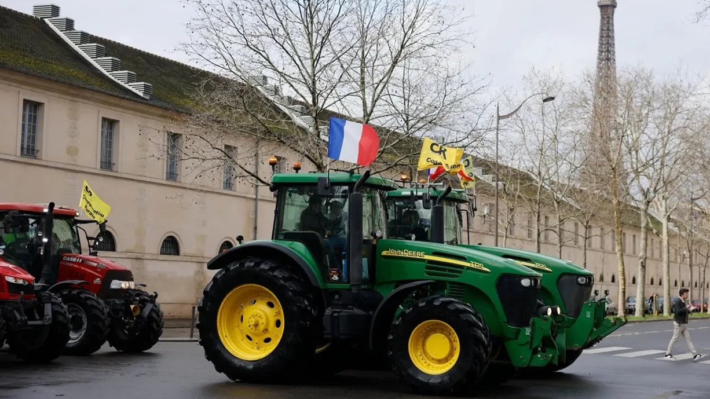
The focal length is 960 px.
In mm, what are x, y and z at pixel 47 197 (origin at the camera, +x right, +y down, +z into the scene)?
(-10643, -60, 33193)

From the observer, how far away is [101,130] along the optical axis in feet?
117

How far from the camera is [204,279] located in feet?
132

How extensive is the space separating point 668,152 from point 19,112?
110 ft

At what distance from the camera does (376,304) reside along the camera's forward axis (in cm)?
1307

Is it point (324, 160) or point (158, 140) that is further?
point (158, 140)

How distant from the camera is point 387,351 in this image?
1257 cm

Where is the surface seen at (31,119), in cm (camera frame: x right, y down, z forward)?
(-1130, -281, 3347)

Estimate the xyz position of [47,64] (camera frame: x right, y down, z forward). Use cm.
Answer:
(-1121, -492, 3490)

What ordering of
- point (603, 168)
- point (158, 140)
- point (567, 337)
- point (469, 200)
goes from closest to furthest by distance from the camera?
point (567, 337)
point (469, 200)
point (158, 140)
point (603, 168)

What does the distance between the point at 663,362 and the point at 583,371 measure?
465 cm

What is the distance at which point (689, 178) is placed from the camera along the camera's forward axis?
5999 cm

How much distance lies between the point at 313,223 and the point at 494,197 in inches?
1811

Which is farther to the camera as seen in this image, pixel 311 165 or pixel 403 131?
pixel 311 165

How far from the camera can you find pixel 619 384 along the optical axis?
15065mm

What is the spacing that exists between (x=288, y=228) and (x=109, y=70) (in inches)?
1073

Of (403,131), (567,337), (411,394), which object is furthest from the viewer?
(403,131)

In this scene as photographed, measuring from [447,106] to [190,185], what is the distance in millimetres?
12279

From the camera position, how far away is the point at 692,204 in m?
65.3

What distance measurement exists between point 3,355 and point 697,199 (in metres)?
52.3

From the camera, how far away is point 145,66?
42537mm

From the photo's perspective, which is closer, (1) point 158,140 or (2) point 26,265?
(2) point 26,265

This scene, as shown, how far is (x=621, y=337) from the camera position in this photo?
31.2m
